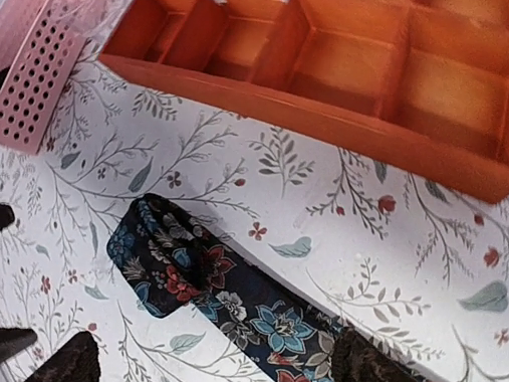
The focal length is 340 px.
**Question:** Tell me the sideways offset of the fabric at (x=174, y=263) relative to the end effector.
[a] left 24 millimetres
[b] right 24 millimetres
**Answer:** [a]

**Question:** gripper pushed 66 millimetres where it points... still short of the fabric at (x=174, y=263)?
[a] Yes
[b] No
**Answer:** [a]

